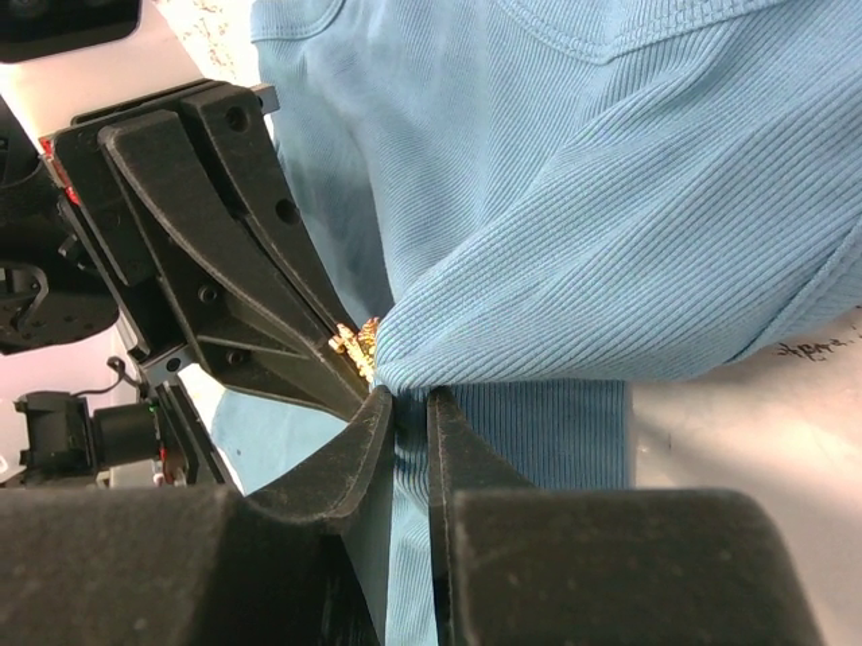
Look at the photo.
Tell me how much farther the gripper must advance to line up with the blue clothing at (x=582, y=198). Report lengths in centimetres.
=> 1.8
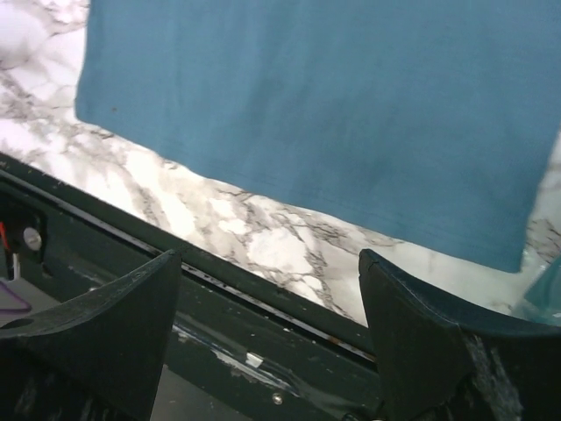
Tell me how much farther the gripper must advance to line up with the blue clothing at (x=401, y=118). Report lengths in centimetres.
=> 10.5
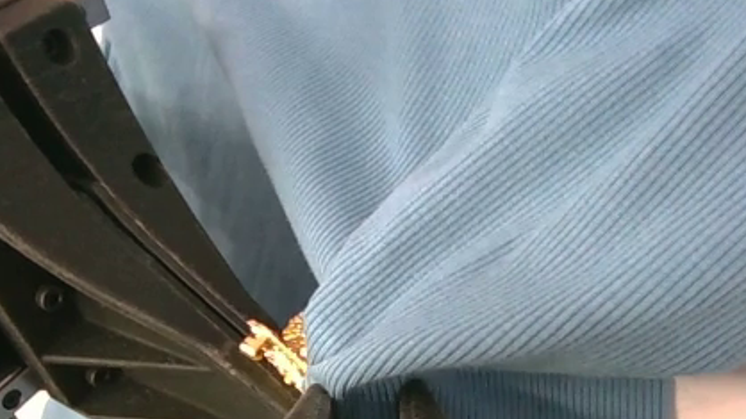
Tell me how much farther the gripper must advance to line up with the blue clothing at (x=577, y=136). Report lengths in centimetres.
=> 2.1
